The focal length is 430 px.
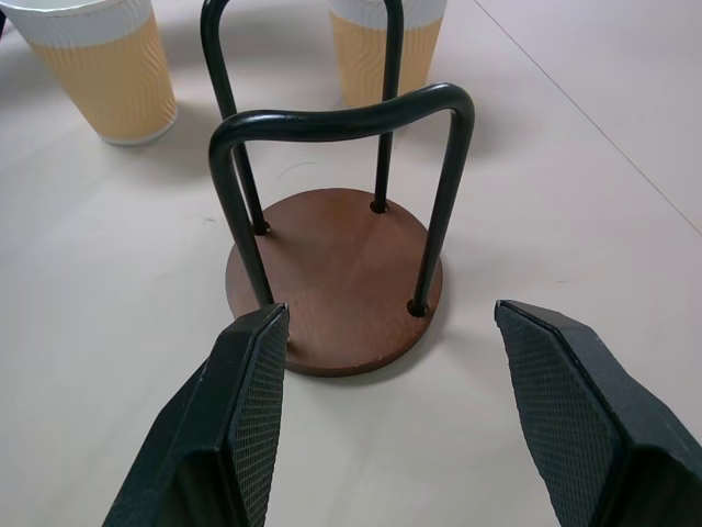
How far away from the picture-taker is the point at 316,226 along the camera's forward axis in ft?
0.739

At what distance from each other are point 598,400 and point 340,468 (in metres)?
0.122

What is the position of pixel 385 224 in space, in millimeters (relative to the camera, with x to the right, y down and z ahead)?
(22, -20, 228)

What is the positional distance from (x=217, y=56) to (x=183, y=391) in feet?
0.401

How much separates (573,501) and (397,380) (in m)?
0.119

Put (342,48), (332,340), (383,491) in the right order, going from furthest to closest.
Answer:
(342,48), (332,340), (383,491)

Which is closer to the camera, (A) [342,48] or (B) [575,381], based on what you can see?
(B) [575,381]

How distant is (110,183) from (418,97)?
0.732ft

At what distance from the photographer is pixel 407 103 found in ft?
0.311

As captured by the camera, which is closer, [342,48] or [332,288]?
[332,288]

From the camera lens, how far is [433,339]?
0.198 metres

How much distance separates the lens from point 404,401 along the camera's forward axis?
181 millimetres

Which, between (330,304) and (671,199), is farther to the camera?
(671,199)

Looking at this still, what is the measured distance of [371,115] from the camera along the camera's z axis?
9.3 centimetres

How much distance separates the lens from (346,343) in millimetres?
188

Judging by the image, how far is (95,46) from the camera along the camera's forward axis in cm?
22.0

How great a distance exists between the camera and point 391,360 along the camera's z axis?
18.7 cm

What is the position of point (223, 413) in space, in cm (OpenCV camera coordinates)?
(-1.8, 2.2, 6.3)

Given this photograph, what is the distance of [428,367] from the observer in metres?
0.190

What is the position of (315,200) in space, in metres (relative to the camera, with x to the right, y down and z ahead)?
(-0.015, -0.034, 0.235)

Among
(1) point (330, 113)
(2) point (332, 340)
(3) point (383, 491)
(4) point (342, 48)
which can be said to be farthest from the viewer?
(4) point (342, 48)

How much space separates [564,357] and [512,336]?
2.3cm

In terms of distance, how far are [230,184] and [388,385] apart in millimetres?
116
